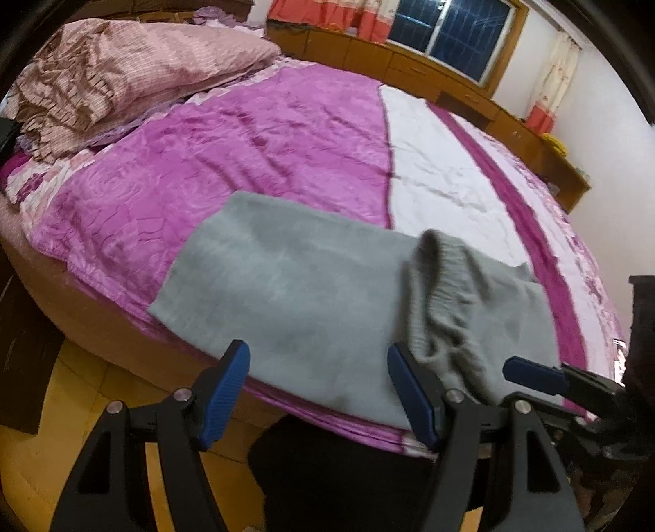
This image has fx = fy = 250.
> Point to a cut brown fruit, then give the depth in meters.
The camera can't see the cut brown fruit from here.
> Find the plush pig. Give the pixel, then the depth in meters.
I can't tell, because I don't see any plush pig.
> Does the bed located at (x=266, y=155) lie beyond 0.6 m of the camera? Return a boolean.
False
